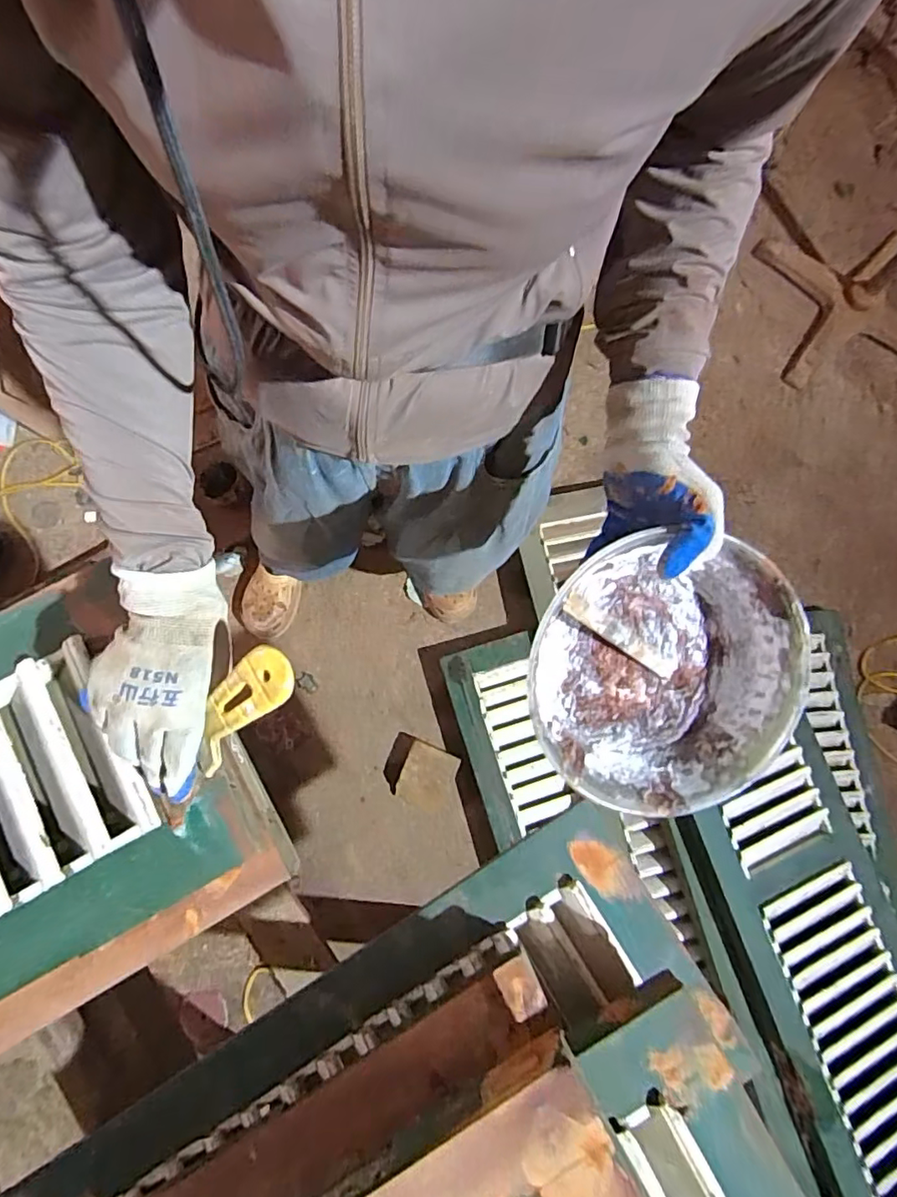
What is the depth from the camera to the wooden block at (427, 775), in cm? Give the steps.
Edges: (442, 749), (415, 807)
Real size across the line of sight ≈ 13.9 cm
Apparent size = √((442 − 415)² + (807 − 749)²) = 64 px
Focal length ≈ 560 px
Distance from the camera = focal length × real size ÷ apparent size = 560 × 13.9 ÷ 64 = 121.6 cm
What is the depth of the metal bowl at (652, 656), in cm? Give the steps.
Edges: (660, 530), (660, 818)
Real size across the line of sight ≈ 22.1 cm
Apparent size = 818 − 530 = 288 px
Distance from the camera = focal length × real size ÷ apparent size = 560 × 22.1 ÷ 288 = 43.0 cm
